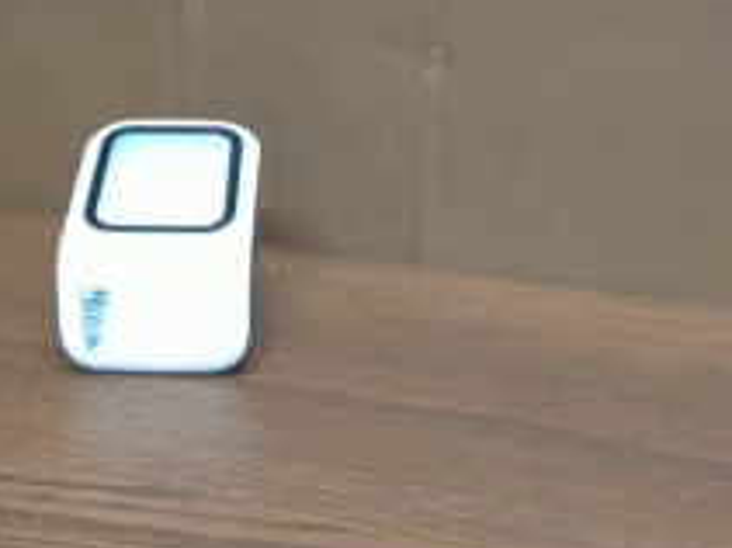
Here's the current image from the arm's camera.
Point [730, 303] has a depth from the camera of 0.62 metres.
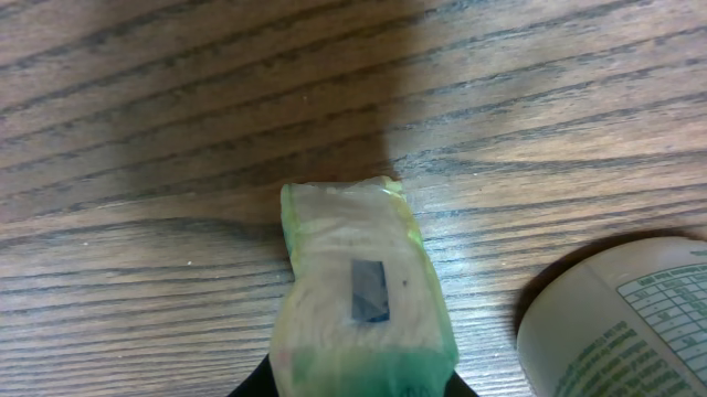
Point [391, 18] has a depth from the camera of 0.07 metres.
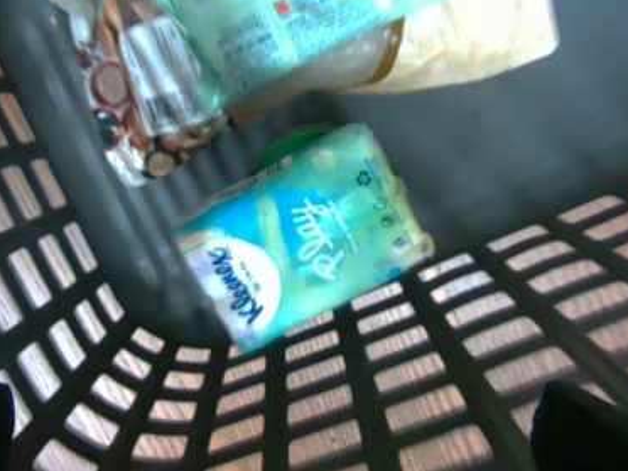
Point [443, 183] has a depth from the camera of 0.29 metres.
